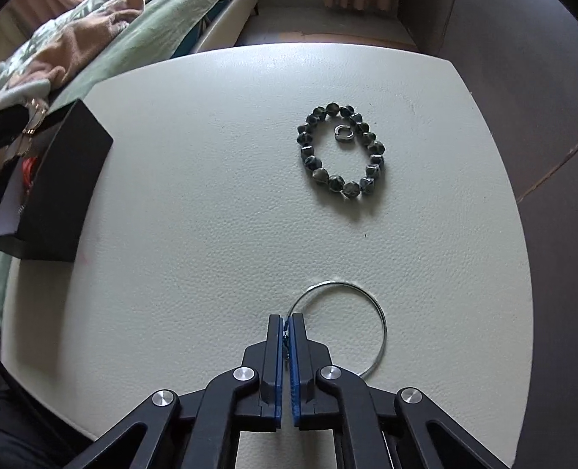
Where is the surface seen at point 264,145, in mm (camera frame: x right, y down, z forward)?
(-16, -59, 165)

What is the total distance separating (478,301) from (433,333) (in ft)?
0.117

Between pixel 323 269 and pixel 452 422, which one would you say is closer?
pixel 452 422

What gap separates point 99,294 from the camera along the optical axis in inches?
5.31

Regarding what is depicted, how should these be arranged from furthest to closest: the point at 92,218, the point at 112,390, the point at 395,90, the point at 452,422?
1. the point at 395,90
2. the point at 92,218
3. the point at 112,390
4. the point at 452,422

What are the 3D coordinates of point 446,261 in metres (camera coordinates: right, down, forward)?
(0.088, 0.013, 0.127)

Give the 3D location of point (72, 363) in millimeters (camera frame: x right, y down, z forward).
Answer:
(-150, 85, 116)

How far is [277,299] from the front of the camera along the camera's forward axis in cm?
12.8

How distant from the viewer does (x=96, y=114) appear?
21.0cm

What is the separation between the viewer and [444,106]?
169 millimetres

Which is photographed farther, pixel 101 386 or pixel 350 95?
pixel 350 95

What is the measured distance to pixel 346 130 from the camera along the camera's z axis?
164mm

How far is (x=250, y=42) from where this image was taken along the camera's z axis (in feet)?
3.250

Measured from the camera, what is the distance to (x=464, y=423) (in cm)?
8.9

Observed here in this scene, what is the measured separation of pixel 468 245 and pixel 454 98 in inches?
5.56

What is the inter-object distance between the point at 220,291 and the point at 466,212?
0.504 ft

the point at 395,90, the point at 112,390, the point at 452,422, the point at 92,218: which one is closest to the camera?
the point at 452,422

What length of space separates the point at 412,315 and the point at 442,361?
3.2 centimetres

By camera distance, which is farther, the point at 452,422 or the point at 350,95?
the point at 350,95

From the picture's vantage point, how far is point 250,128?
0.173 m

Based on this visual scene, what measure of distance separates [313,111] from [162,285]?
148 mm

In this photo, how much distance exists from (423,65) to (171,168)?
250mm

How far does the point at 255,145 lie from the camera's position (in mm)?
166
